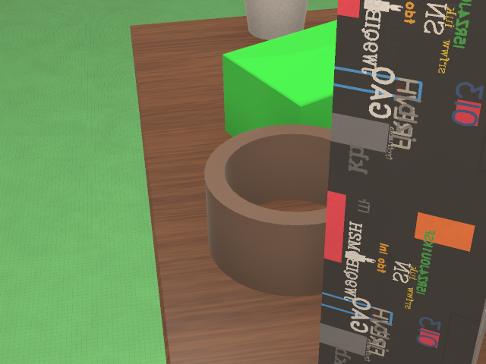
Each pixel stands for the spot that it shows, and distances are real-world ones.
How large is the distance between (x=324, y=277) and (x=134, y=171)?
4.532 feet

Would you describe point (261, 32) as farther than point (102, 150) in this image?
No

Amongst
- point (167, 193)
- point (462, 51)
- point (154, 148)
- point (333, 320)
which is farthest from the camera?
point (154, 148)

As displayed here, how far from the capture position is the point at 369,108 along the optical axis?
0.763ft

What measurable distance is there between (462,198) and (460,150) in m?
0.017

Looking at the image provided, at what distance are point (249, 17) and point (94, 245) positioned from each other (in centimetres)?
85.3

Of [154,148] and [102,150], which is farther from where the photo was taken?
[102,150]

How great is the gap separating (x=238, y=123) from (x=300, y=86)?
6.9 centimetres

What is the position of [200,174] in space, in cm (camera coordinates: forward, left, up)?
(50.1, 2.8, 0.5)

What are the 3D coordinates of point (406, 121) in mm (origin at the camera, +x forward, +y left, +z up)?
(230, -49, 18)

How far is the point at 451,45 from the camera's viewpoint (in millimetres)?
211

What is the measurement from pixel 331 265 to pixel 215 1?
2222mm

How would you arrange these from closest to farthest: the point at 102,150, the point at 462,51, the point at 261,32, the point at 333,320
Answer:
the point at 462,51 → the point at 333,320 → the point at 261,32 → the point at 102,150

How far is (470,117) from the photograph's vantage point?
22.0 centimetres

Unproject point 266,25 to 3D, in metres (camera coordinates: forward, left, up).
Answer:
(0.663, -0.020, 0.136)

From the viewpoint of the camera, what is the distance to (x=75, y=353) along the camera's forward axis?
1212 mm

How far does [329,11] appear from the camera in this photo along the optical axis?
722 millimetres

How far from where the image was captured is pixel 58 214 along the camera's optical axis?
1.511 metres

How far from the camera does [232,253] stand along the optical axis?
1.333ft

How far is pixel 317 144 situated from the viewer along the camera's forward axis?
449 millimetres

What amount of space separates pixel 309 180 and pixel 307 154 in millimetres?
19

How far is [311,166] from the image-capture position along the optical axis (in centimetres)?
46.0

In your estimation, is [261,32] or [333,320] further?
[261,32]
